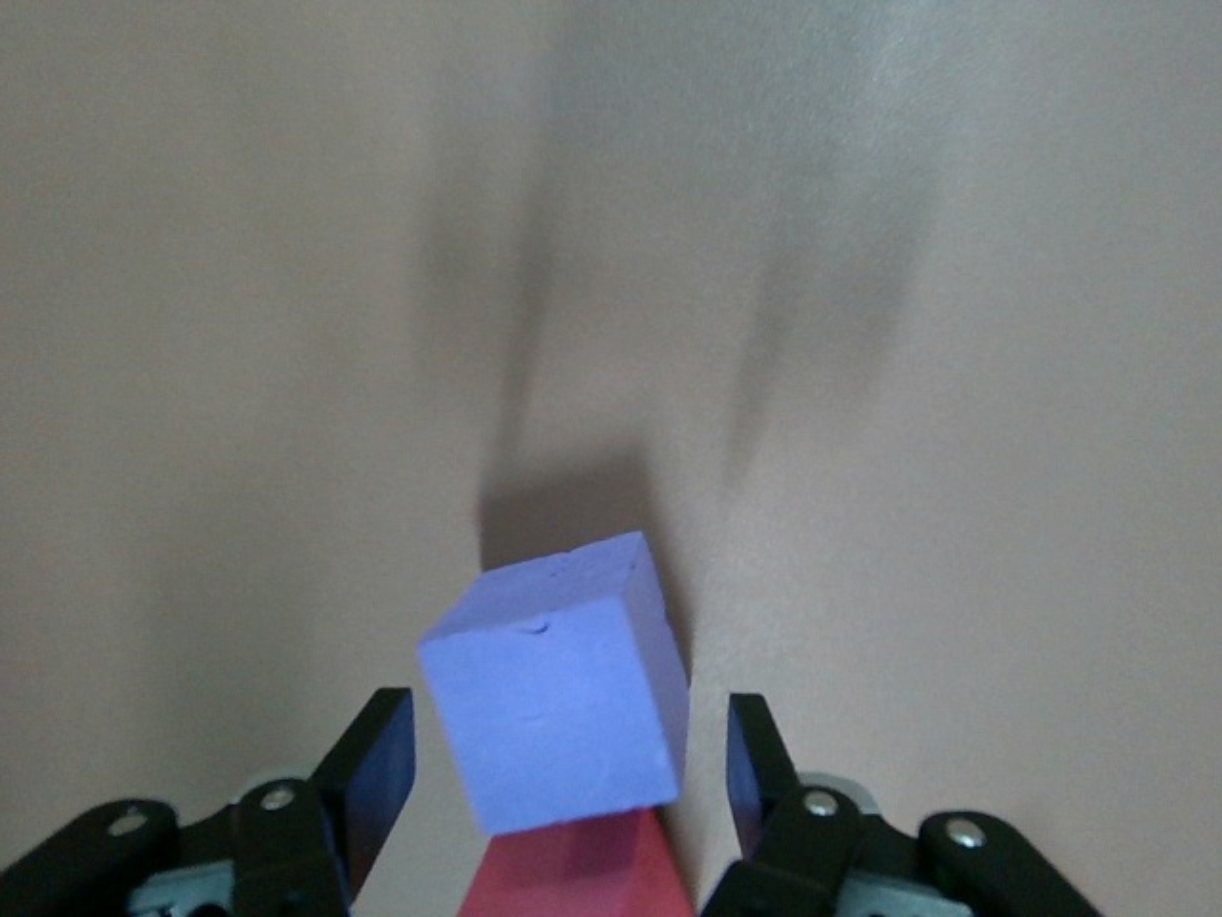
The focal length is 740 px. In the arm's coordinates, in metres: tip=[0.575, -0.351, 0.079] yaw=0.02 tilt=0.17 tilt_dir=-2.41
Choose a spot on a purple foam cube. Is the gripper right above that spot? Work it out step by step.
Purple foam cube: pixel (558, 696)
Going straight down, the gripper lands at: (590, 688)
Gap right in the image ≈ -0.009 m
Gap up in the image ≈ -0.003 m
Image right, in the arm's axes = (cos(yaw), sin(yaw)) = (cos(0.02), sin(0.02)) = (1.000, 0.020)
Image up, in the arm's axes = (-sin(yaw), cos(yaw)) = (-0.020, 1.000)
Move = gap right × image right + gap up × image up = -0.009 × (1.000, 0.020) + (-0.003) × (-0.020, 1.000) = (-0.009, -0.003) m
New position = tip + move = (0.575, -0.351) + (-0.009, -0.003) = (0.566, -0.354) m
Distance to move = √((-0.009)² + (-0.003)²) = 0.009 m
Lined up (within 0.02 m)? 0.009 < 0.02, so yes
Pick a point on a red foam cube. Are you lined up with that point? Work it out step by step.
Red foam cube: pixel (573, 870)
Going straight down, the gripper lands at: (590, 688)
Gap right in the image ≈ -0.013 m
Gap up in the image ≈ -0.080 m
Image right, in the arm's axes = (cos(yaw), sin(yaw)) = (cos(0.02), sin(0.02)) = (1.000, 0.020)
Image up, in the arm's axes = (-sin(yaw), cos(yaw)) = (-0.020, 1.000)
Move = gap right × image right + gap up × image up = -0.013 × (1.000, 0.020) + (-0.080) × (-0.020, 1.000) = (-0.011, -0.080) m
New position = tip + move = (0.575, -0.351) + (-0.011, -0.080) = (0.564, -0.431) m
Distance to move = √((-0.011)² + (-0.080)²) = 0.081 m
Lined up (within 0.02 m)? 0.081 ≥ 0.02, so no
